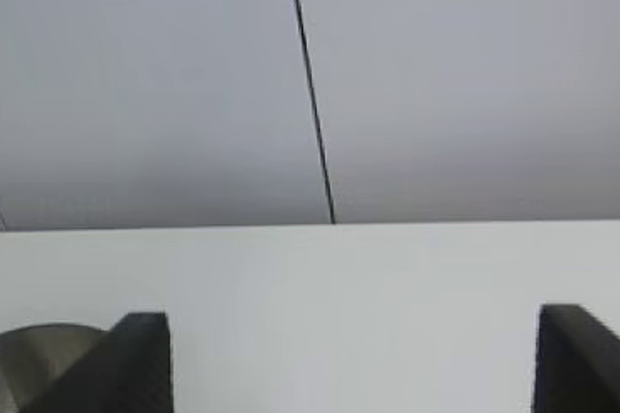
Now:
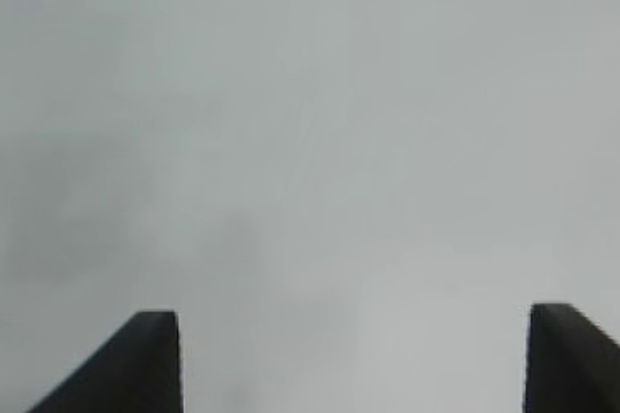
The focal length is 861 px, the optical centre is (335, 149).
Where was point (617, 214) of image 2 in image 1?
out of view
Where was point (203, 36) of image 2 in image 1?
out of view
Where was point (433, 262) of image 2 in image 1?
out of view
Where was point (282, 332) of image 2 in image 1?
out of view
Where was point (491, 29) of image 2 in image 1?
out of view
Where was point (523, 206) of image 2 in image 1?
out of view
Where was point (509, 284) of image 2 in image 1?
out of view
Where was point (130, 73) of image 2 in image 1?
out of view
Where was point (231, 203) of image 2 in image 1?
out of view
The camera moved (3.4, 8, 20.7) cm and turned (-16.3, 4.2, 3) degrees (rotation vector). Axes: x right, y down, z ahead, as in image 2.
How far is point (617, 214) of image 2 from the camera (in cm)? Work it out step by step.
Same point in image 1: out of view, so can't triangulate
Depth ≈ 37.9 cm
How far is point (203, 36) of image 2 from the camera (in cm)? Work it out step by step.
Same point in image 1: out of view, so can't triangulate
Depth ≈ 47.8 cm
